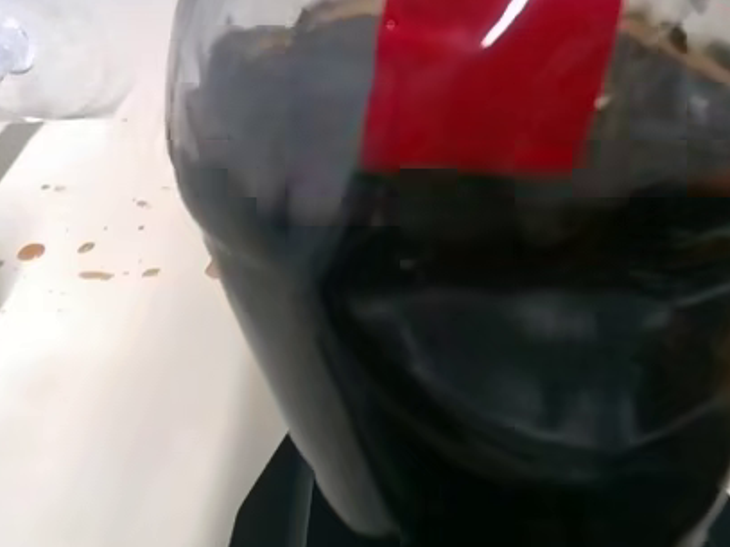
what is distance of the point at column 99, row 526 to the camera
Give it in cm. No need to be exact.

16 cm

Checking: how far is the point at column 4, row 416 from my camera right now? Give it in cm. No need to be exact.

18 cm

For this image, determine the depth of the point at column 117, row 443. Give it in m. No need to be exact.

0.18 m

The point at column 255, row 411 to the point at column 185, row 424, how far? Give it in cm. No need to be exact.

2 cm

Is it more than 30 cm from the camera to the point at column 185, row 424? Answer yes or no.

no

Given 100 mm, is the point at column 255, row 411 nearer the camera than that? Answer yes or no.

no

